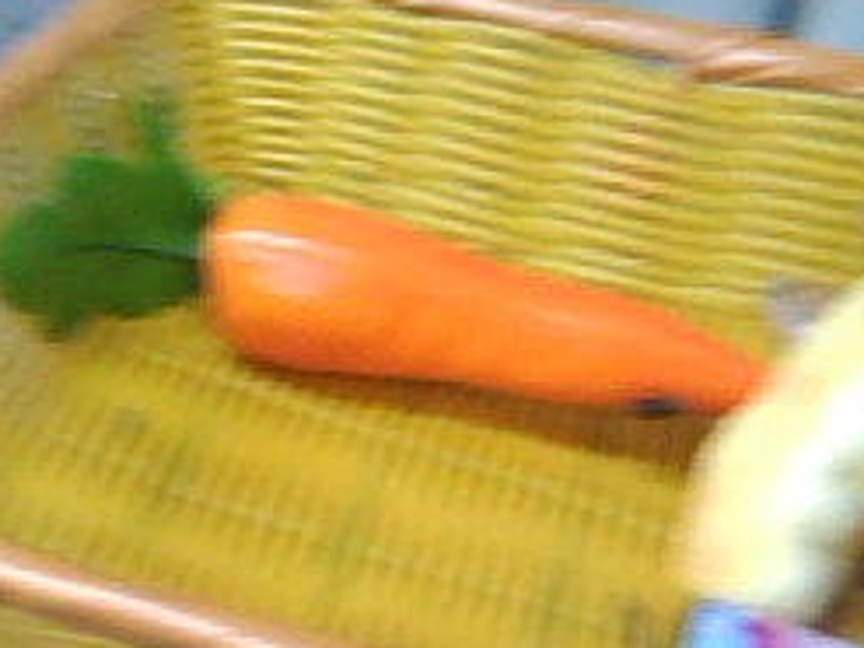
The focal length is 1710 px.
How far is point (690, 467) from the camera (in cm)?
40.8
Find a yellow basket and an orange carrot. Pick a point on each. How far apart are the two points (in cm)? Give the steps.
Yellow basket: at (407, 576), depth ≈ 36.3 cm
Orange carrot: at (323, 285), depth ≈ 40.2 cm
Offset across the image ≈ 6.6 cm
Depth offset = 40.2 - 36.3 = 3.9 cm
Straight-line distance = √(offset across the image² + depth offset²) = √(6.6² + 3.9²) = 7.7 cm
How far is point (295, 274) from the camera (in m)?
0.40
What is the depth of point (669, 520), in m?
0.39
